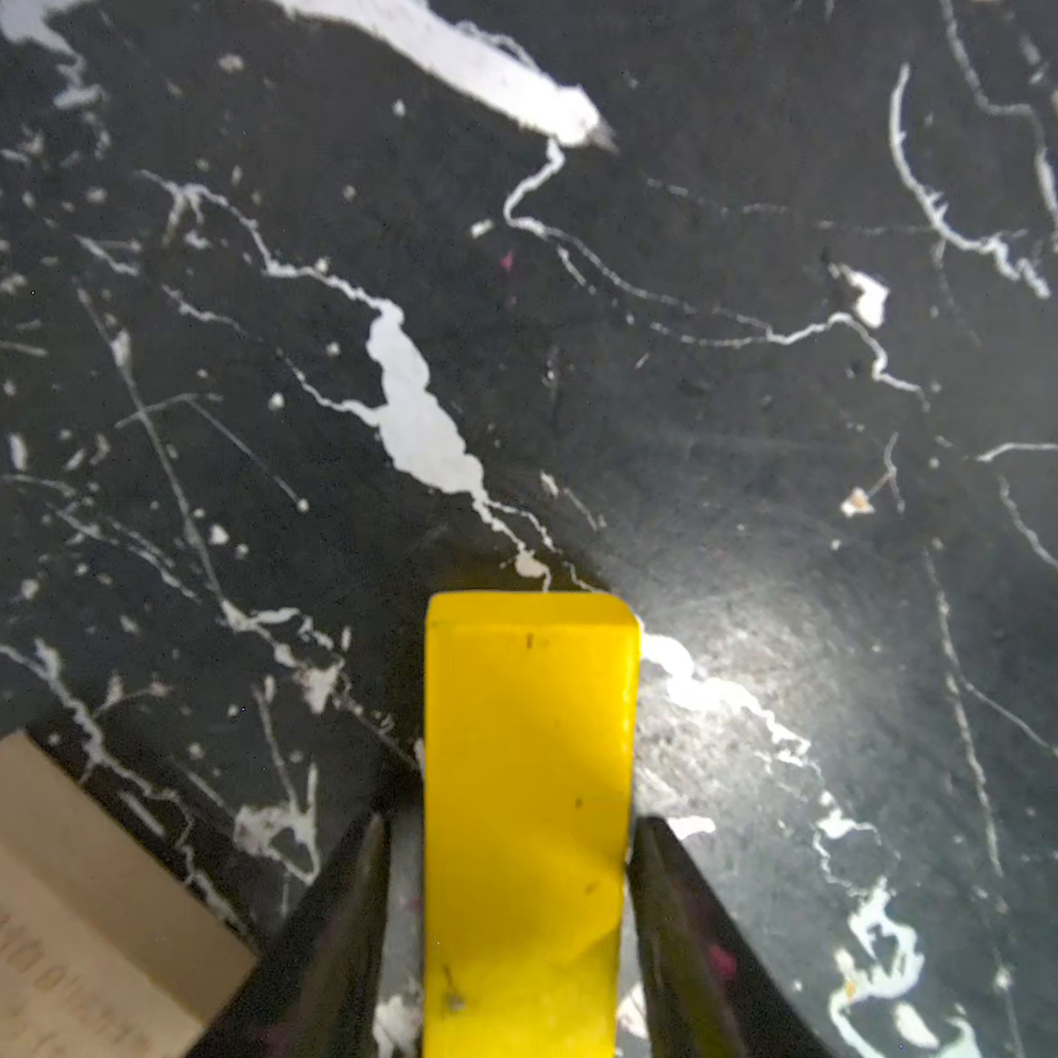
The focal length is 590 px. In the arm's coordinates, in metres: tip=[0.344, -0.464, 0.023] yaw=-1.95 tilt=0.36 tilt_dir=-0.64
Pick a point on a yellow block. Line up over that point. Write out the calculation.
Yellow block: at (530, 659)
Going straight down, the gripper lands at: (522, 852)
Error right in the picture ≈ -0.001 m
Error up in the picture ≈ 0.034 m
Picture right, in the arm's axes = (cos(yaw), sin(yaw)) = (cos(-1.95), sin(-1.95)) = (-0.370, -0.929)
Picture up, in the arm's axes = (-sin(yaw), cos(yaw)) = (0.929, -0.370)
Move = error right × picture right + error up × picture up = -0.001 × (-0.370, -0.929) + 0.034 × (0.929, -0.370) = (0.032, -0.012) m
Target = tip + move = (0.344, -0.464) + (0.032, -0.012) = (0.376, -0.476) m
Distance to move = √(0.032² + (-0.012)²) = 0.034 m
Lined up before the move (within 0.02 m)? 0.034 ≥ 0.02, so no
